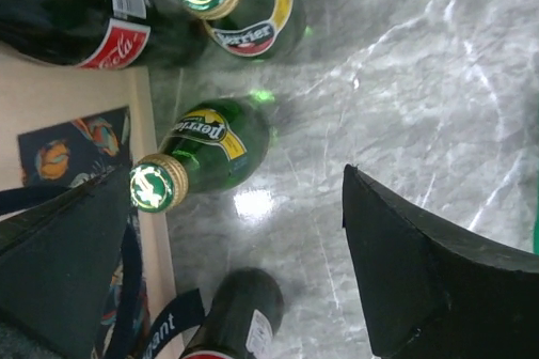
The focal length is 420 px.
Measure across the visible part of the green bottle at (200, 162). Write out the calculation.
Physical size ≈ 5.3 cm
Opposite edges: (183, 114), (210, 191)
Size in the image = √((210 − 183)² + (191 − 114)²) = 82 px
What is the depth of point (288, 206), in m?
0.382
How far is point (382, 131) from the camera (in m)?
0.355
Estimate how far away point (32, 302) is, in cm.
8.3
